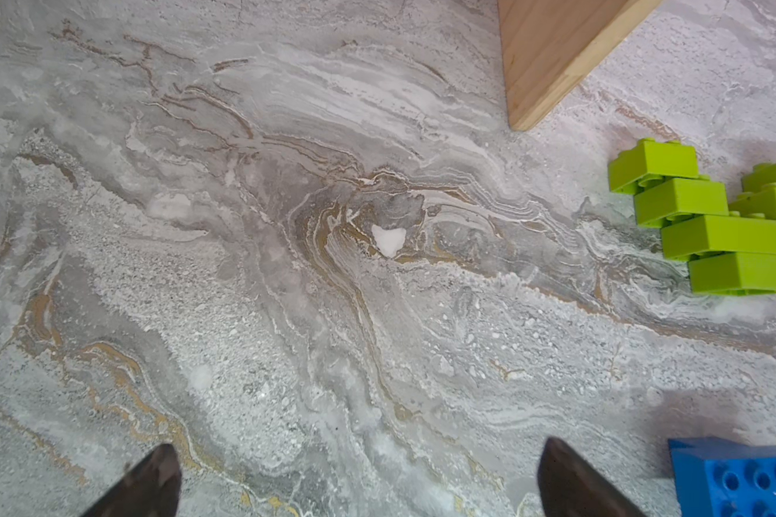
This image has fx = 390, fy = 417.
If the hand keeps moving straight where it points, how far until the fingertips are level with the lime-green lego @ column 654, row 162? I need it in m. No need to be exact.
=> 0.16 metres
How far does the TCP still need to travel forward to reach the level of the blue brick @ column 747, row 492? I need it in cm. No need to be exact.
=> 5 centimetres
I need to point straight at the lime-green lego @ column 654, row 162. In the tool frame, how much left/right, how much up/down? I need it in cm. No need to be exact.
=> Right: 17 centimetres and up: 2 centimetres
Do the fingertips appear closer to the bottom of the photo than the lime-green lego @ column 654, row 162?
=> Yes
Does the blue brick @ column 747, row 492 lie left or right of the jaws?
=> Right
